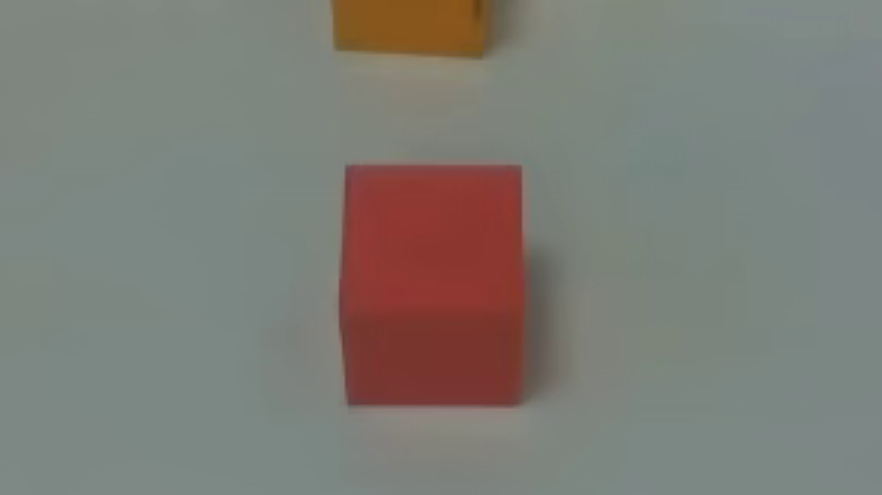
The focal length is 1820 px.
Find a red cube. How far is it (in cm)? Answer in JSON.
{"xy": [430, 235], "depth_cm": 39.9}
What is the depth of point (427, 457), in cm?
41.0
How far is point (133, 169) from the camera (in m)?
0.46
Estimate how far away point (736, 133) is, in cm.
47.2
